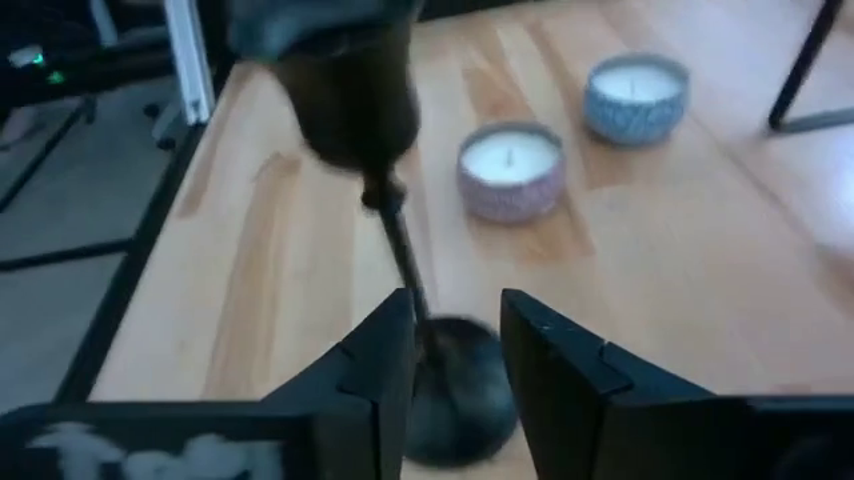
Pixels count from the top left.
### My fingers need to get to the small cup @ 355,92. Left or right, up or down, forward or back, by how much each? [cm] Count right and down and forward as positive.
-2.2, -5.3, -2.1

